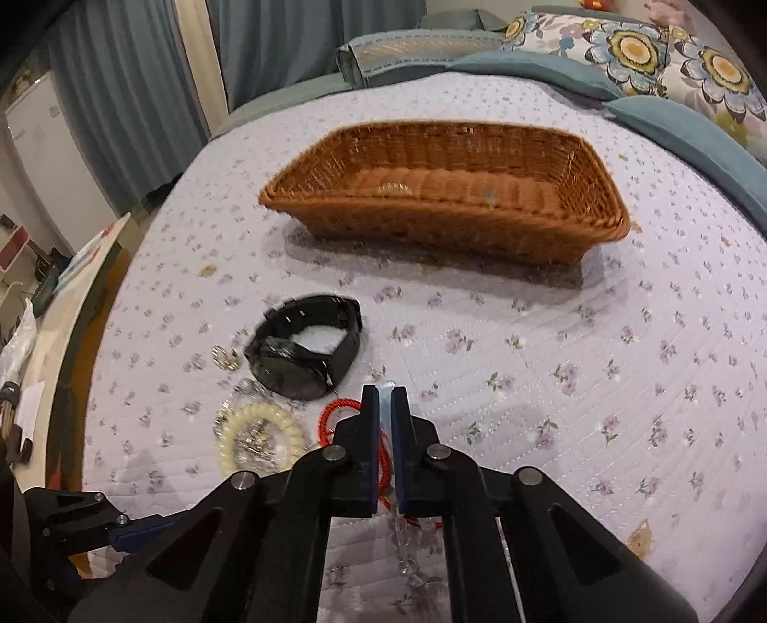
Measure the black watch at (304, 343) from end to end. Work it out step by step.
Real size ≈ 6.9 cm
Edges: (277, 393), (332, 295)
Apparent size = sqrt((332 - 277)^2 + (393 - 295)^2) = 112 px
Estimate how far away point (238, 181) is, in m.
0.394
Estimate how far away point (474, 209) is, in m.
0.153
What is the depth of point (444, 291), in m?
0.201
